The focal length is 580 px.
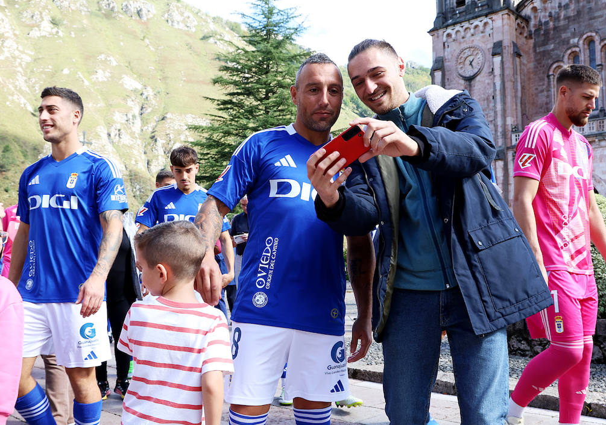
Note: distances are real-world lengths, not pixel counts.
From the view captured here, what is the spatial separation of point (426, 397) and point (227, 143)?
89.7 feet

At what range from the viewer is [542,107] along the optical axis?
29.2 meters

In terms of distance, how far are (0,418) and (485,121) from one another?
250 cm

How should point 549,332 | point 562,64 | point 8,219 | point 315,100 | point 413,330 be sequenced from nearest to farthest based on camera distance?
point 413,330
point 315,100
point 549,332
point 8,219
point 562,64

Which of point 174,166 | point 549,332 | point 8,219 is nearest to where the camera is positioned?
point 549,332

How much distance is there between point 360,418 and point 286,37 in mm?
27421

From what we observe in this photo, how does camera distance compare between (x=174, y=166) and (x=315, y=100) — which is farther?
(x=174, y=166)

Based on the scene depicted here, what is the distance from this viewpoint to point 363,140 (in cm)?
197

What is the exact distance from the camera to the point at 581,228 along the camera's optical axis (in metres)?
3.46

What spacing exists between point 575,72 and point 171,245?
8.80 feet

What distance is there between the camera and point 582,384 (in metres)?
3.44

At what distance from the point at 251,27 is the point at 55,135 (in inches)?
1110

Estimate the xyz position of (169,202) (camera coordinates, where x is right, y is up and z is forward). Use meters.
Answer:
(-1.25, 0.09, 5.47)

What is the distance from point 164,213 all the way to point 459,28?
28368 millimetres

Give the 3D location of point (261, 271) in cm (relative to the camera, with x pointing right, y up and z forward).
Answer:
(-19, -27, 266)

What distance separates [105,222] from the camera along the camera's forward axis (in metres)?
3.56

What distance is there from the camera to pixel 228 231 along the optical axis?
534cm

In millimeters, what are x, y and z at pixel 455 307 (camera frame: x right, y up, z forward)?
(599, -371, 2249)

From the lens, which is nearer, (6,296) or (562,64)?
(6,296)

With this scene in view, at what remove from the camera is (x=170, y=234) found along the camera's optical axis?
2.31 metres

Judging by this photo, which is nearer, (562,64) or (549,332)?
(549,332)

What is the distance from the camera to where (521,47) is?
29.6 meters

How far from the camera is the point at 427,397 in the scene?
229 centimetres
